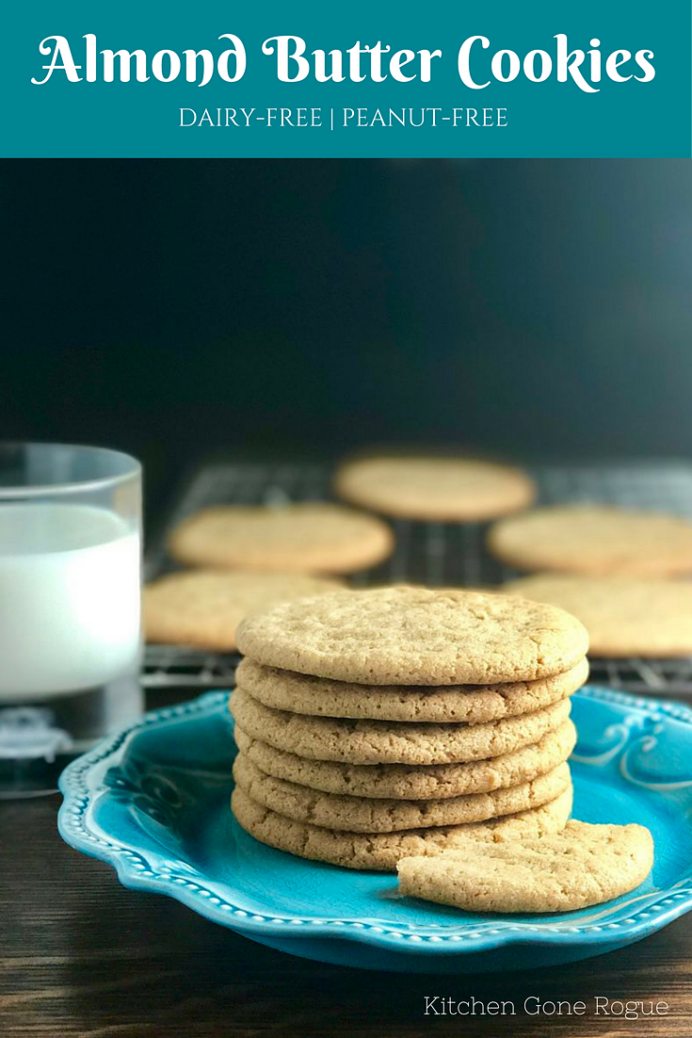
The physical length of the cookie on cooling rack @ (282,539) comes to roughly 82 mm.
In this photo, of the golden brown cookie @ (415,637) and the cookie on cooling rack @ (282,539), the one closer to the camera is the golden brown cookie.
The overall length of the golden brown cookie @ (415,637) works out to 78 mm.
